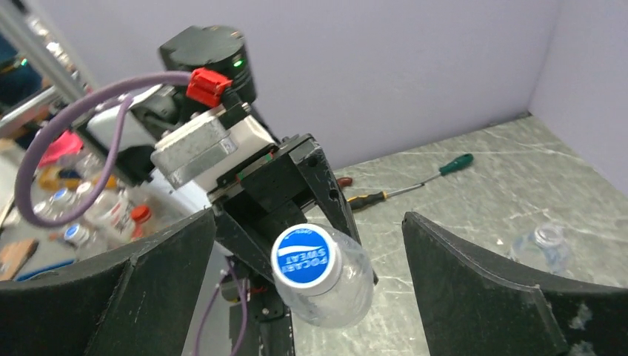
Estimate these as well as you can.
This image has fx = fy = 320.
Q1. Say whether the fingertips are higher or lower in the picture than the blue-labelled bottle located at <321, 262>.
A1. higher

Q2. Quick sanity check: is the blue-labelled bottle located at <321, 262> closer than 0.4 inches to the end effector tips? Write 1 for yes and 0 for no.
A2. 0

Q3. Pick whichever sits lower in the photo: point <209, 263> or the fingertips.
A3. point <209, 263>

